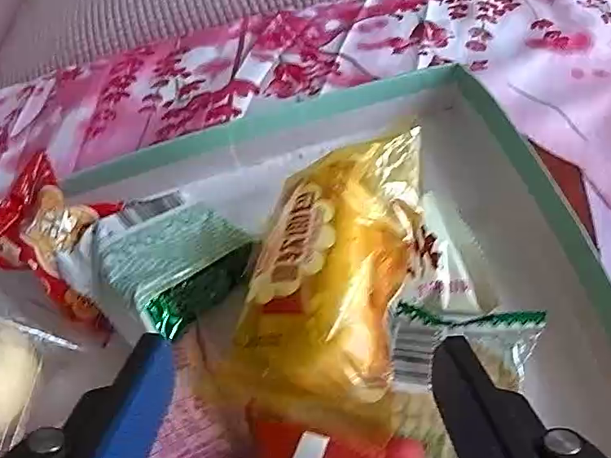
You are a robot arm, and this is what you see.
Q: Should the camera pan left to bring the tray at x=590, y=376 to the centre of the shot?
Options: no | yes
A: no
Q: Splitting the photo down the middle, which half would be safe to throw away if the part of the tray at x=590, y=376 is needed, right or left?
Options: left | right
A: left
